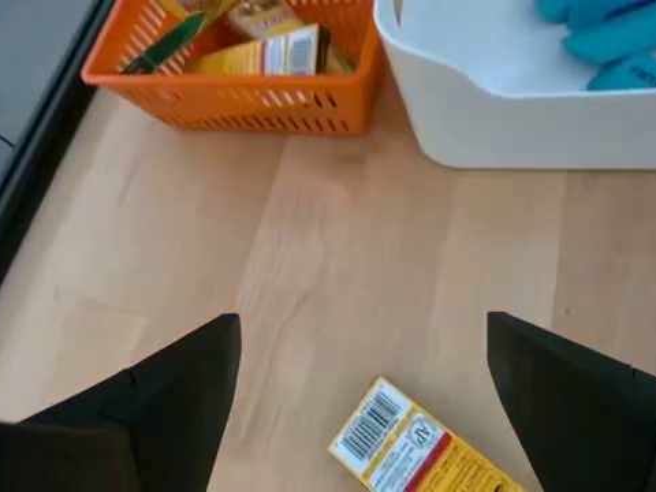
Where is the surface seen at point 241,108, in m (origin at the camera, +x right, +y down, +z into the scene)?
(-0.044, -0.069, 0.223)

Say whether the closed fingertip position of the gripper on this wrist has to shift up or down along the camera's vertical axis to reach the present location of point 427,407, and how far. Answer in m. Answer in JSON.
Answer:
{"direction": "down", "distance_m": 0.045}

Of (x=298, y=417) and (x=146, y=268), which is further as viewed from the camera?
(x=146, y=268)

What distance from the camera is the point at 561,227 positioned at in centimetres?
19.0

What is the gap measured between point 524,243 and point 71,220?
0.830 ft

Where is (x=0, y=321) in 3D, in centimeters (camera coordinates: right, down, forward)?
(-19.2, 4.4, 25.2)

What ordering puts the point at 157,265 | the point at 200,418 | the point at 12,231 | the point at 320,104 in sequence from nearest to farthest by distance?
1. the point at 200,418
2. the point at 320,104
3. the point at 157,265
4. the point at 12,231

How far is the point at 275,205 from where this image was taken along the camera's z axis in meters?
0.232

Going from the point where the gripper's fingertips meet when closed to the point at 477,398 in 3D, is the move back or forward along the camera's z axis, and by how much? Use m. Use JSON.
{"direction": "forward", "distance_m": 0.064}

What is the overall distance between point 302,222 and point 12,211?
0.186 metres

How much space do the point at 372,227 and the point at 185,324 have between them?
10.5 centimetres

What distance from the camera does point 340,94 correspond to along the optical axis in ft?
0.626

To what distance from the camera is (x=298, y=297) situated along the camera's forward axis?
0.687 ft

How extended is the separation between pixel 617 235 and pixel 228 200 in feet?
0.601

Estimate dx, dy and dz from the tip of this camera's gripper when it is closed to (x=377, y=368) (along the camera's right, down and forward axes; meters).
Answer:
(0.013, 0.032, 0.078)

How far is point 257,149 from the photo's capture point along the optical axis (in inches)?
9.78

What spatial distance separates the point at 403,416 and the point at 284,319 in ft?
0.228

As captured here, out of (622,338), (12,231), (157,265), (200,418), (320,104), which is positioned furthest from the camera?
(12,231)

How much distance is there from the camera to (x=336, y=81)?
7.16 inches

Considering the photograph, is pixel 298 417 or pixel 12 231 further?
pixel 12 231

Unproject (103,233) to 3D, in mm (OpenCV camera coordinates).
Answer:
(-132, -8, 256)

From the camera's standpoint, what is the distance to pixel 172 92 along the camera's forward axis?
0.709 feet

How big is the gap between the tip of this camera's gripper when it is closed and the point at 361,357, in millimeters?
87

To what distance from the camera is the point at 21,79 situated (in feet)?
5.880

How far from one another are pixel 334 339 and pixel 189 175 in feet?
0.428

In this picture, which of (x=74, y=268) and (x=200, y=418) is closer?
(x=200, y=418)

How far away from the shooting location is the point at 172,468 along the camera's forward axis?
0.070 meters
